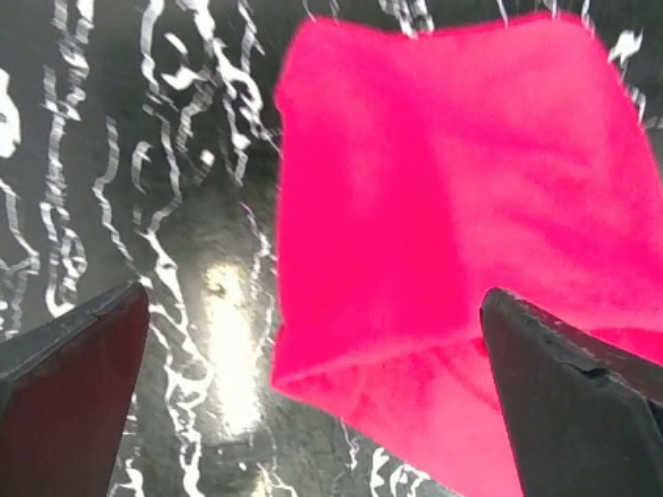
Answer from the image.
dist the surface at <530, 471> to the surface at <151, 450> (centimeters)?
28.1 cm
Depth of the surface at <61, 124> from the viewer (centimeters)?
35.0 cm
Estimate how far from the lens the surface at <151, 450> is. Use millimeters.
352 mm
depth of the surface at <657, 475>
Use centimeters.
7.6 cm
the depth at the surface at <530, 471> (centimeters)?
12.1 cm
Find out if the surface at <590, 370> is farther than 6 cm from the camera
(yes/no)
yes
